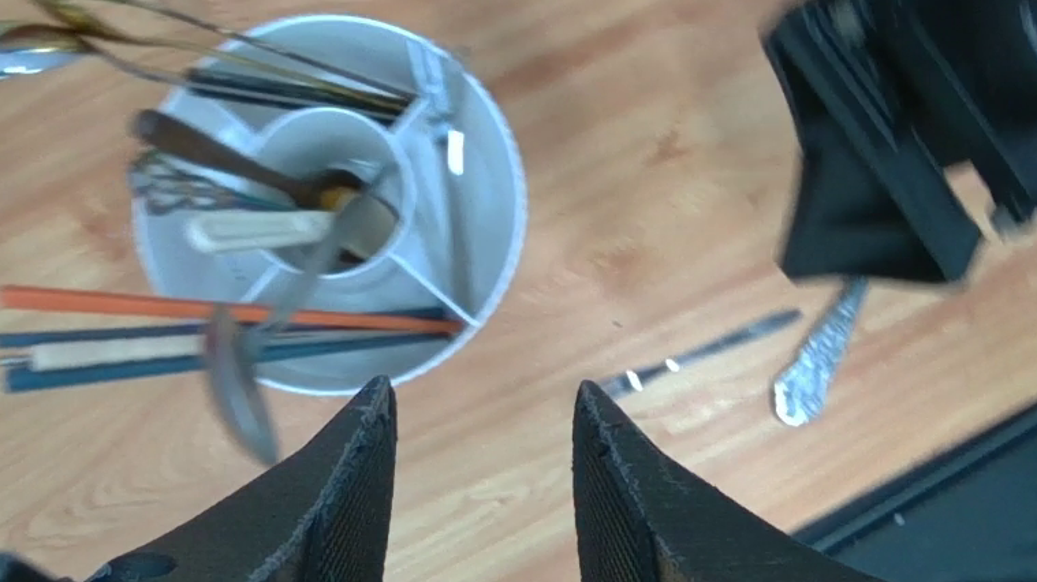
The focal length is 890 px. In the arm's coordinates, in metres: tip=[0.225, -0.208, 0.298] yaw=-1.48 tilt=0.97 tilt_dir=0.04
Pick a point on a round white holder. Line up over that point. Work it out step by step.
Round white holder: at (441, 267)
Spot straight below the gripper: (439, 380)
Error right in the picture ≈ -0.002 m
Error up in the picture ≈ 0.046 m
Picture right, in the arm's axes = (cos(yaw), sin(yaw)) = (cos(-1.48), sin(-1.48)) = (0.091, -0.996)
Picture up, in the arm's axes = (-sin(yaw), cos(yaw)) = (0.996, 0.091)
Move = error right · picture right + error up · picture up = -0.002 · (0.091, -0.996) + 0.046 · (0.996, 0.091) = (0.046, 0.006) m
Target = tip + move = (0.225, -0.208) + (0.046, 0.006) = (0.271, -0.202) m
Distance to move = √(0.046² + 0.006²) = 0.046 m
Lined up already (within 0.02 m)? 0.046 ≥ 0.02, so no
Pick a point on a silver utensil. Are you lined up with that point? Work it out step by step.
Silver utensil: at (799, 390)
Spot straight below the gripper: (439, 380)
Error right in the picture ≈ 0.185 m
Error up in the picture ≈ -0.003 m
Picture right, in the arm's axes = (cos(yaw), sin(yaw)) = (cos(-1.48), sin(-1.48)) = (0.091, -0.996)
Picture up, in the arm's axes = (-sin(yaw), cos(yaw)) = (0.996, 0.091)
Move = error right · picture right + error up · picture up = 0.185 · (0.091, -0.996) + (-0.003) · (0.996, 0.091) = (0.014, -0.185) m
Target = tip + move = (0.225, -0.208) + (0.014, -0.185) = (0.239, -0.393) m
Distance to move = √(0.014² + (-0.185)²) = 0.186 m
Lined up (within 0.02 m)? 0.186 ≥ 0.02, so no
